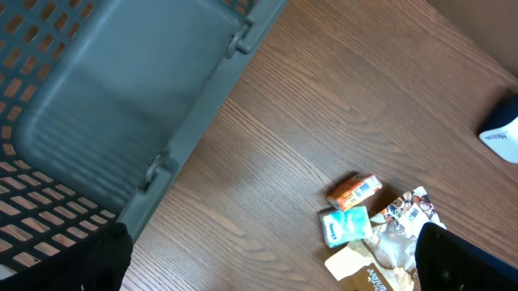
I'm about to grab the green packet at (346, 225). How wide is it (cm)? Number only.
4.8

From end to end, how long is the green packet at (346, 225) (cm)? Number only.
7.6

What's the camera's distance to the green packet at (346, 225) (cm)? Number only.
42.5

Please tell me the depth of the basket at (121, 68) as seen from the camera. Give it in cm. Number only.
40.7

